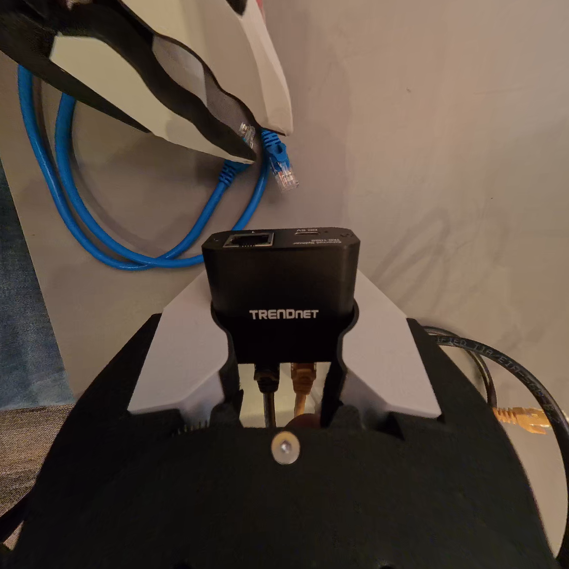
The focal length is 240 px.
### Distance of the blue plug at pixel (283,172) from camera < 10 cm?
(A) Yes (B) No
(B) No

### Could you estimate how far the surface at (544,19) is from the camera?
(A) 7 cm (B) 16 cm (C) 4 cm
(B) 16 cm

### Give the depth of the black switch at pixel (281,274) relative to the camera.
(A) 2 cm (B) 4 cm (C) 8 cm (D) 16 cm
(C) 8 cm

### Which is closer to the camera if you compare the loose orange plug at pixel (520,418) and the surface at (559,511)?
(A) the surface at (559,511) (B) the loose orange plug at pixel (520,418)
(B) the loose orange plug at pixel (520,418)

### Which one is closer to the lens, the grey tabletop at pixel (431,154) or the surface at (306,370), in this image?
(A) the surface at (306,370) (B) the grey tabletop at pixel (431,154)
(A) the surface at (306,370)

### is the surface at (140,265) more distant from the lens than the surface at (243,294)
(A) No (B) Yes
(B) Yes

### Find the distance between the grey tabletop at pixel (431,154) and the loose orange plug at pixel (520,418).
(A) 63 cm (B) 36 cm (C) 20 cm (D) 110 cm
(C) 20 cm

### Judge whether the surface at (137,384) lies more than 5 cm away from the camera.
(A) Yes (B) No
(A) Yes

